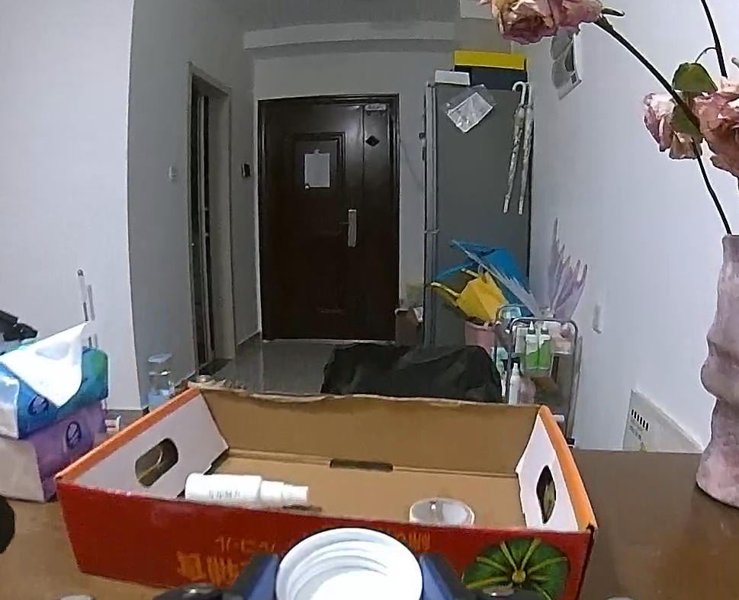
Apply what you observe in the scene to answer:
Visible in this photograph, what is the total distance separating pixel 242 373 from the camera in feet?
12.435

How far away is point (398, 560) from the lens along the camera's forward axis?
0.435ft

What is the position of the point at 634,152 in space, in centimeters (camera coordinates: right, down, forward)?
(74.0, -45.4, 145.9)

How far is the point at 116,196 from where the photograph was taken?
261.6 cm

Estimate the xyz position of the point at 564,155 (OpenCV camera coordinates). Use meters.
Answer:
(0.809, -0.638, 2.257)

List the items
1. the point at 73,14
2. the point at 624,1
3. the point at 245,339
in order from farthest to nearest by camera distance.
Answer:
the point at 245,339 → the point at 73,14 → the point at 624,1

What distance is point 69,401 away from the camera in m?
0.458

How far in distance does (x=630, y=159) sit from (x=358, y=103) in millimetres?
3495

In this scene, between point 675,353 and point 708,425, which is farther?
point 675,353

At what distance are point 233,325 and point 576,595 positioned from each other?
4.005 metres

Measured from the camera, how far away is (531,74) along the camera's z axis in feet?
9.363

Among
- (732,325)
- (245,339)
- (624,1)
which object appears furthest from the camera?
(245,339)

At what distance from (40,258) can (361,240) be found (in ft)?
8.908

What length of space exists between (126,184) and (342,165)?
239.1 centimetres

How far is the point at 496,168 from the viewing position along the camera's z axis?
296.0 cm

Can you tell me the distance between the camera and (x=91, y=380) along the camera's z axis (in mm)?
500

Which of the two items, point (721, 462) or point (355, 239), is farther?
point (355, 239)

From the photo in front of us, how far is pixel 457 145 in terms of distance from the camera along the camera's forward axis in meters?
2.956

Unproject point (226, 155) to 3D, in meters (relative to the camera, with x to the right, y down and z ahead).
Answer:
(-1.051, -1.122, 4.121)

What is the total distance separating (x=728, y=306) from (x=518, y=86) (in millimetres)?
2768

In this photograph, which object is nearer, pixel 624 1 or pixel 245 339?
pixel 624 1

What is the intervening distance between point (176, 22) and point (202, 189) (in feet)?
4.002

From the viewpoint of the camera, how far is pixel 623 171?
5.114 feet
